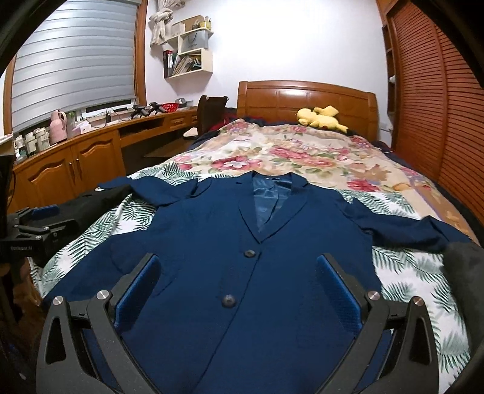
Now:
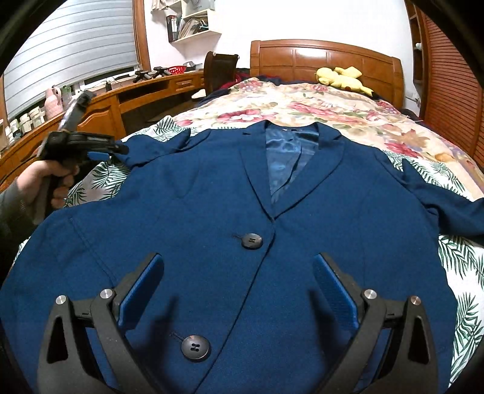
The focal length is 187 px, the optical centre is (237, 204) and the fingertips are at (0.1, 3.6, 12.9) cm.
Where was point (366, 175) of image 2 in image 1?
[323, 211]
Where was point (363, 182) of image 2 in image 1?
[318, 218]
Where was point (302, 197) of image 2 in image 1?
[278, 228]
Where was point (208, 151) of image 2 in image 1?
[214, 198]
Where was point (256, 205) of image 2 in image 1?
[248, 234]
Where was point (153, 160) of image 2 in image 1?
[174, 203]
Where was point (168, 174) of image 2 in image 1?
[187, 213]
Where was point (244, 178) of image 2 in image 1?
[240, 218]
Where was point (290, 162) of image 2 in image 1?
[270, 206]
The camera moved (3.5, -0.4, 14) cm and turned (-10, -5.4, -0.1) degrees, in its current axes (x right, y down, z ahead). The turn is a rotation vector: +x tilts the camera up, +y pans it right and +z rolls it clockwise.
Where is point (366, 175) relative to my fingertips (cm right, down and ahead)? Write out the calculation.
Same point in image 1: (323, 211)
Lens distortion: too large to triangulate
Depth ≈ 21.6 cm
Right of the camera ≈ 18.4 cm
Down from the camera ≈ -4.2 cm
From the fingertips = (right, down, depth) - fingertips = (18.4, -4.2, 21.6) - (0.1, 3.6, 12.9) = (18.3, -7.8, 8.7) cm
Between the fingers? no
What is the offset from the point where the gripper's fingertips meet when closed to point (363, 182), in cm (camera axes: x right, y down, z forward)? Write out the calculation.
Same point in image 1: (318, 218)
Lens distortion: too large to triangulate
Depth ≈ 20.5 cm
Right of the camera ≈ 16.8 cm
Down from the camera ≈ -2.9 cm
From the fingertips = (right, down, depth) - fingertips = (16.8, -2.9, 20.5) - (0.1, 3.6, 12.9) = (16.7, -6.5, 7.6) cm
Between the fingers? no
